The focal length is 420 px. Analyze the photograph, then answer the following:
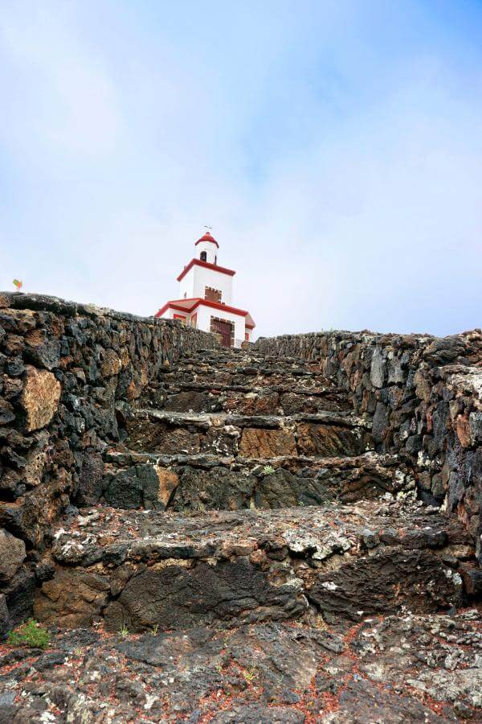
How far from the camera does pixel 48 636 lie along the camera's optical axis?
2.78 metres

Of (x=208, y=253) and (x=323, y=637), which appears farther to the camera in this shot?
(x=208, y=253)

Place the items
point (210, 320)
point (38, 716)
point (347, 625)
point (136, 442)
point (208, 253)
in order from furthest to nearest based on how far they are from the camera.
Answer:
point (208, 253), point (210, 320), point (136, 442), point (347, 625), point (38, 716)

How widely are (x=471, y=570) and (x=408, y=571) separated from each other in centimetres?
44

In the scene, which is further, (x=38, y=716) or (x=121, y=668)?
(x=121, y=668)

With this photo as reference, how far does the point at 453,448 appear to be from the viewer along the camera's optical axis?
11.8ft

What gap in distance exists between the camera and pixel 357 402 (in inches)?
227

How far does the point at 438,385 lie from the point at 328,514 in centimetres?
159

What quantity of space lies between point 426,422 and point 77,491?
3.42 meters

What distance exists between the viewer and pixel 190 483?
4305mm

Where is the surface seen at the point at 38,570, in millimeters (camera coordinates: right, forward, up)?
(-1460, 3014, -1507)

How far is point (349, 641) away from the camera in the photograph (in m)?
2.84

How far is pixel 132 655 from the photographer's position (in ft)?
8.65

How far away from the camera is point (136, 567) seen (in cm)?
315

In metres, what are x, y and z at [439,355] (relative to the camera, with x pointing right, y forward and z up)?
(1.96, 4.11, 0.07)

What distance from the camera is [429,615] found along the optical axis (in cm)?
300

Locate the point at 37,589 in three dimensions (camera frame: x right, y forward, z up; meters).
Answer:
(-1.48, 3.03, -1.65)

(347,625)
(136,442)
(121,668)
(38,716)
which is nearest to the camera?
(38,716)

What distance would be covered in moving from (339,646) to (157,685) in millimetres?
1194

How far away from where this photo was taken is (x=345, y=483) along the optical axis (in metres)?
4.43

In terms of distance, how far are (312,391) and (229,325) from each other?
1771 cm

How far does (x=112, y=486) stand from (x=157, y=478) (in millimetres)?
441

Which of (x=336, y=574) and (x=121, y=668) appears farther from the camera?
(x=336, y=574)
